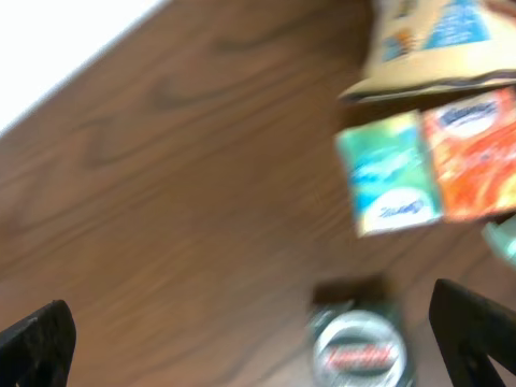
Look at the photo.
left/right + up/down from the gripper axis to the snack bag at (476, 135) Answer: Jog 14.7 centimeters right and 1.3 centimeters up.
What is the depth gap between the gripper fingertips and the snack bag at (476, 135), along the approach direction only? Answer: Roughly 14.2 centimeters.
